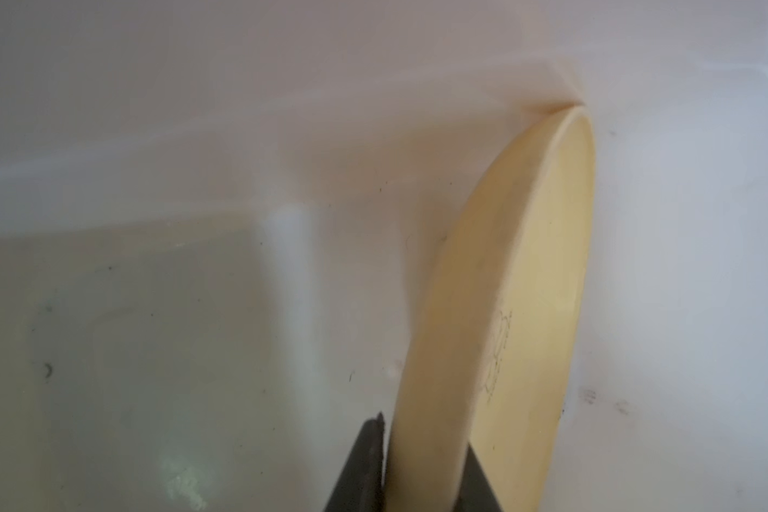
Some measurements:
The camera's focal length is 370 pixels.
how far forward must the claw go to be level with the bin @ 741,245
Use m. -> 0.104 metres
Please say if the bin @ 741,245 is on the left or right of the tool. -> Right
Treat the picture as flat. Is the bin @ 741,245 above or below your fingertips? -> Above
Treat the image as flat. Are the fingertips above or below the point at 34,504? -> Above
